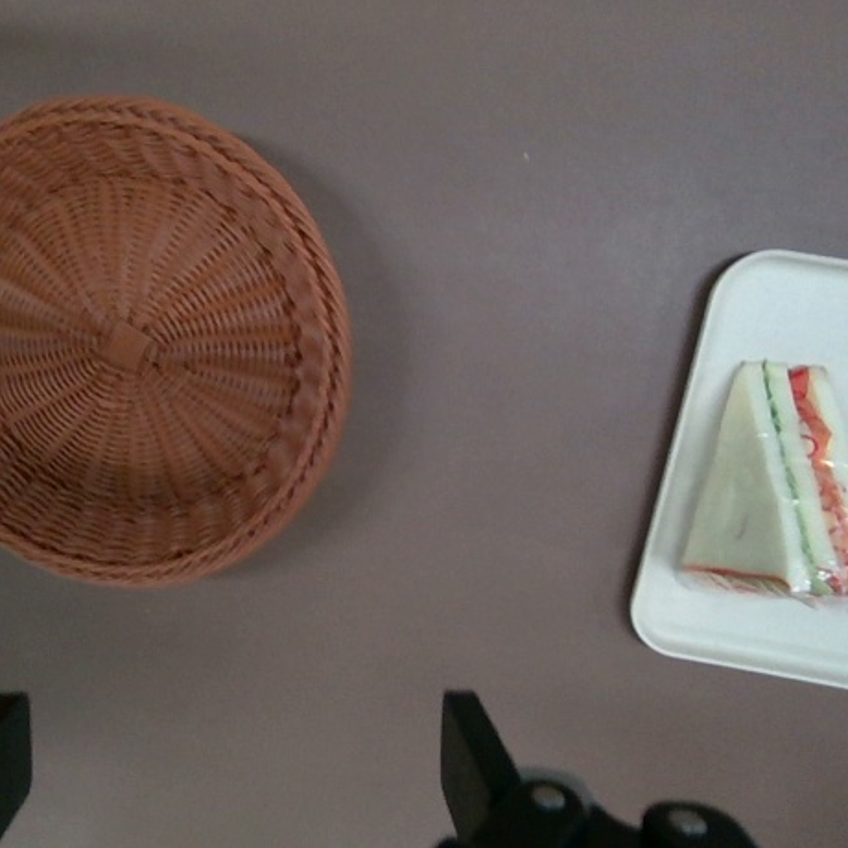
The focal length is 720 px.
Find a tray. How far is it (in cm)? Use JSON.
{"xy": [743, 633], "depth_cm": 46.9}
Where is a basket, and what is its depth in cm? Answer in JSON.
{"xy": [118, 338], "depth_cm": 47.5}
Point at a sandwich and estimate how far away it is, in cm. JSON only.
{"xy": [775, 483], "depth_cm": 40.9}
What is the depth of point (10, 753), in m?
0.133
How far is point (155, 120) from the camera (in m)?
0.416
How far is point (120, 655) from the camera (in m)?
0.522
